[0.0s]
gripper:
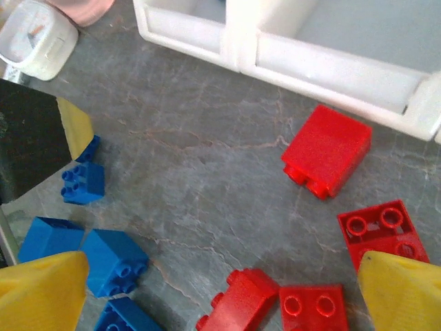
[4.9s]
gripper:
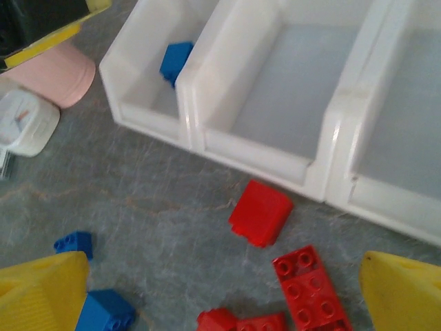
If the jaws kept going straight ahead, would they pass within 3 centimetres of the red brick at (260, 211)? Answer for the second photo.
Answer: No.
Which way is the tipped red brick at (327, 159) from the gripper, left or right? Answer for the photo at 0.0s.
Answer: Right.
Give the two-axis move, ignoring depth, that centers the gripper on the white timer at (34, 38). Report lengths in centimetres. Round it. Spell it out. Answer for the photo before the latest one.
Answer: Twenty-four centimetres left, seven centimetres up.
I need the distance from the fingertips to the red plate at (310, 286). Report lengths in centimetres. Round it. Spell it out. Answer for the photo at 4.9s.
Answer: Eleven centimetres.
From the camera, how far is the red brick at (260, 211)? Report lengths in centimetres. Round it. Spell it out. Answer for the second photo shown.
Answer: Twenty centimetres.
